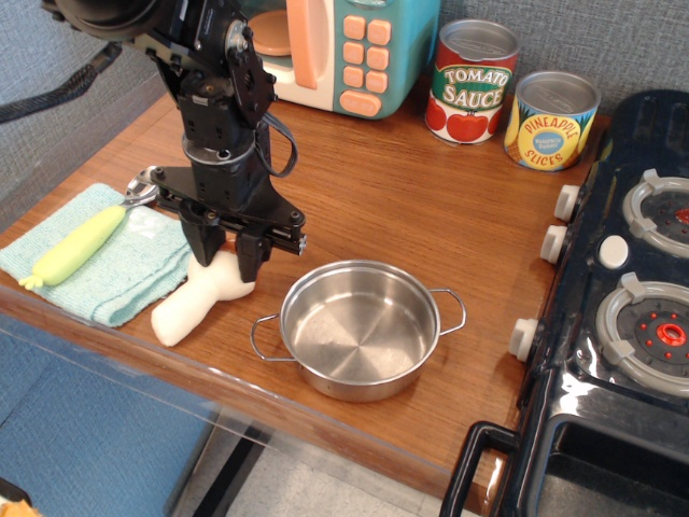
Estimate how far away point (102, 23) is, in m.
0.231
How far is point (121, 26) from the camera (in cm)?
23.4
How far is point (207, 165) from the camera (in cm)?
35.1
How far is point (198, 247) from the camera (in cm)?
42.2
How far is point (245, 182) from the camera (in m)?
0.382
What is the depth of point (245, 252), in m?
0.405
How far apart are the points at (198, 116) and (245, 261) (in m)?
0.105
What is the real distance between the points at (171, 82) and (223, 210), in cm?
8.2
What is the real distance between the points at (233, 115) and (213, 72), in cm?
4.3
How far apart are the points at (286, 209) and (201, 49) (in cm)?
12.8
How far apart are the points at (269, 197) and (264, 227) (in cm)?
1.8
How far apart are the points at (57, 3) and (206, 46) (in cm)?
6.2
